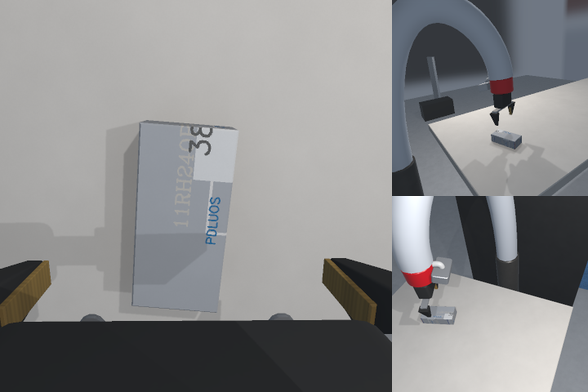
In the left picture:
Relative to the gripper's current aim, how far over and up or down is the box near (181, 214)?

2 millimetres left and 3 millimetres up

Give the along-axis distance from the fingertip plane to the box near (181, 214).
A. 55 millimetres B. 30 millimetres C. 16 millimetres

A.

